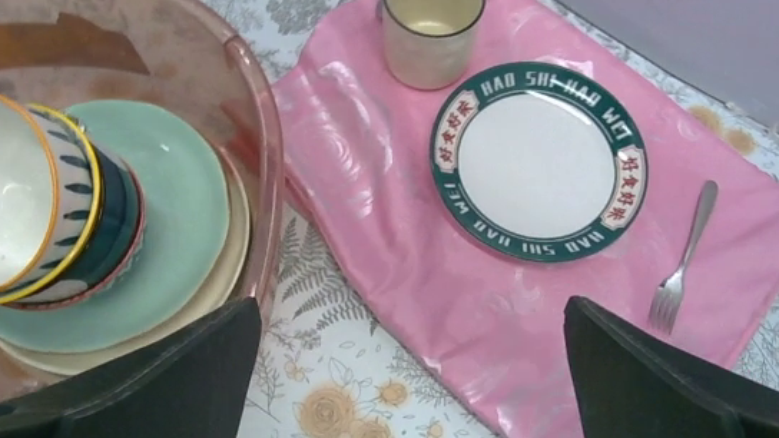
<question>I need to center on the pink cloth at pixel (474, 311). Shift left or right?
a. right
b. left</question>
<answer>a.</answer>
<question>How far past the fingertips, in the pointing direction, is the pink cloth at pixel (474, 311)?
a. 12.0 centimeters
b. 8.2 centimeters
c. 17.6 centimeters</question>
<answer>c.</answer>
